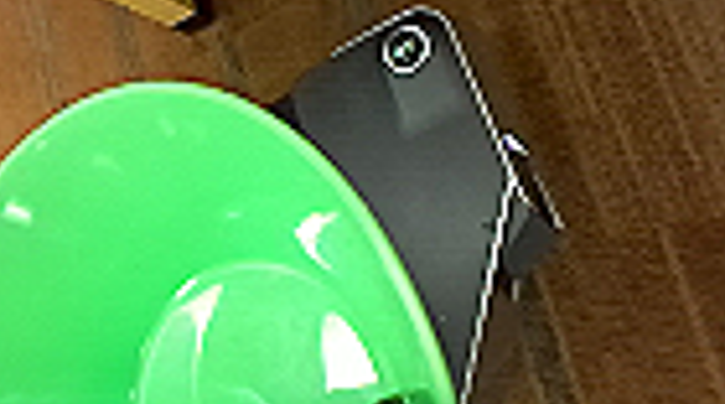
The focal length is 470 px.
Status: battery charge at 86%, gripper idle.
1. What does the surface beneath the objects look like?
It is a brown surface that looks like wood, with visible lines running across it.
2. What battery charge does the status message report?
The battery charge is reported as 86%.
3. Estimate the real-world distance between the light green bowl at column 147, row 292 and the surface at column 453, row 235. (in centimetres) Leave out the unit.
37.1
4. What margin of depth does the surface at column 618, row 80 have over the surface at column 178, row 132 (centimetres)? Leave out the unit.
54.0
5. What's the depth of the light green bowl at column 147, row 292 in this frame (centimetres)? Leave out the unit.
19.0
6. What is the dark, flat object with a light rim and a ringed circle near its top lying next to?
A green bowl
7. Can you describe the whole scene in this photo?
A shiny, bright green round object like a bowl fills the lower left, partly covering a dark grey, flat object with a light rim and a small ringed circle near its top. Both are over a brown, wood-like surface. A bit of something yellowish-tan shows at the top left edge.
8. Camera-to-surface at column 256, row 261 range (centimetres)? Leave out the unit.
18.6
